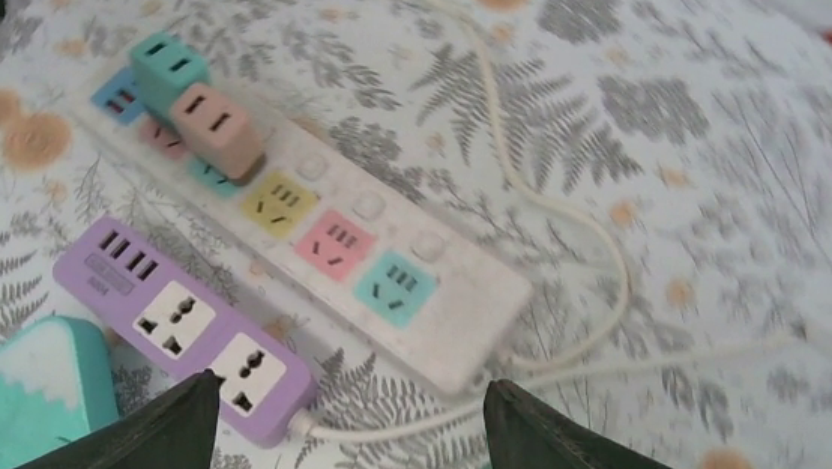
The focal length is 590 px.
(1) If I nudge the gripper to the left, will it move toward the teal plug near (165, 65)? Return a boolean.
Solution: true
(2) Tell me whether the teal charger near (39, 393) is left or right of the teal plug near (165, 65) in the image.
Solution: left
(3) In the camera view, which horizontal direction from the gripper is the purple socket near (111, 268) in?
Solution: left
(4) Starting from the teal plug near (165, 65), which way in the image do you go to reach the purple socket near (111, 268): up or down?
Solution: down
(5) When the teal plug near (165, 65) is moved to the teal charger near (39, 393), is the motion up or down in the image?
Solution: down
